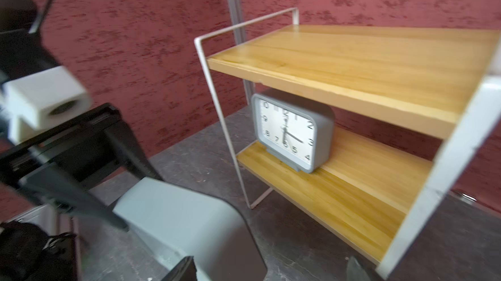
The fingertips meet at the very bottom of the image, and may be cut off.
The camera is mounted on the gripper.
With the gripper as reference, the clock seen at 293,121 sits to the right.
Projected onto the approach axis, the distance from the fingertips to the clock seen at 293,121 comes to 23.4cm.
